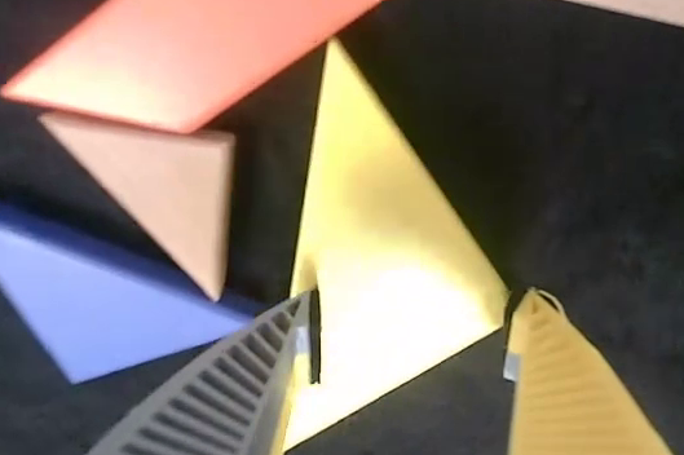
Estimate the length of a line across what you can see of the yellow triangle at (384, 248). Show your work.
Actual span: about 3.9 cm
Edge pixels: (299, 244), (485, 254)
Apparent span = sqrt((485 - 299)^2 + (254 - 244)^2) = 186 px
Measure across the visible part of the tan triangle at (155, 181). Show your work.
Actual span: about 2.4 cm
Edge pixels: (126, 210), (207, 132)
Apparent span = sqrt((207 - 126)^2 + (210 - 132)^2) = 112 px
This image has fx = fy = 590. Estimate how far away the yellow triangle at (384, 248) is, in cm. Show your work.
Depth = focal length * actual span / apparent span = 590 * 3.9 / 186 = 12.4 cm
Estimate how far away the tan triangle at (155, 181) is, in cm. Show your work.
Depth = focal length * actual span / apparent span = 590 * 2.4 / 112 = 12.6 cm
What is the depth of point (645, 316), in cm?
13.0
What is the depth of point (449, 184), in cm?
12.0
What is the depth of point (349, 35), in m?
0.109
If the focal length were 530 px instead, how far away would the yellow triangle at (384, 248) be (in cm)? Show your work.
Depth = focal length * actual span / apparent span = 530 * 3.9 / 186 = 11.1 cm
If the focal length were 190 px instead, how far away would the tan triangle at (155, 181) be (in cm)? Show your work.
Depth = focal length * actual span / apparent span = 190 * 2.4 / 112 = 4.1 cm
